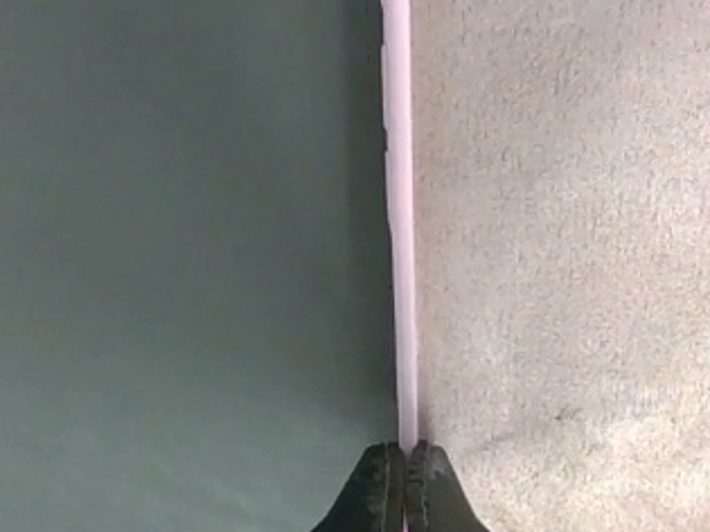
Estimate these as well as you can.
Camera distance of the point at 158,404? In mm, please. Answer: 149mm
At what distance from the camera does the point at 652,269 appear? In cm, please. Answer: 14cm
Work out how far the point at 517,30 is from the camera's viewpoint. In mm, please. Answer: 122mm
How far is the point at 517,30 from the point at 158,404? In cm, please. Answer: 8cm
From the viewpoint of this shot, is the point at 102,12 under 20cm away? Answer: Yes
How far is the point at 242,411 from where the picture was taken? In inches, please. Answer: 6in
